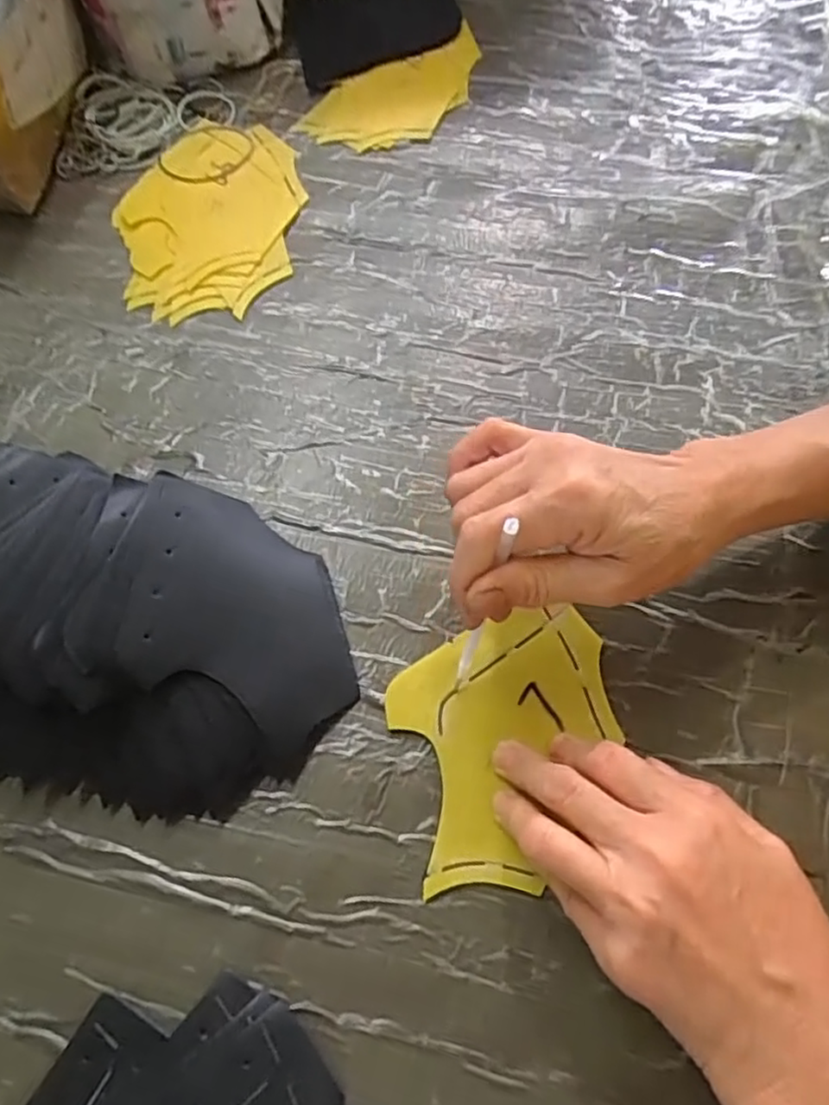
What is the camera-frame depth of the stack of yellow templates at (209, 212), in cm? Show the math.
Edge pixels: (207, 122), (207, 312)
Real size parallel to the image plane ≈ 12.6 cm
Size in the image = 312 - 122 = 190 px
Focal length ≈ 680 px
Depth = focal length × real size / size in the image = 680 × 12.6 / 190 = 45.1 cm
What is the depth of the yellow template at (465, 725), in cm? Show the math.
Edge pixels: (531, 610), (531, 896)
Real size parallel to the image plane ≈ 13.3 cm
Size in the image = 896 - 610 = 286 px
Depth = focal length × real size / size in the image = 680 × 13.3 / 286 = 31.6 cm
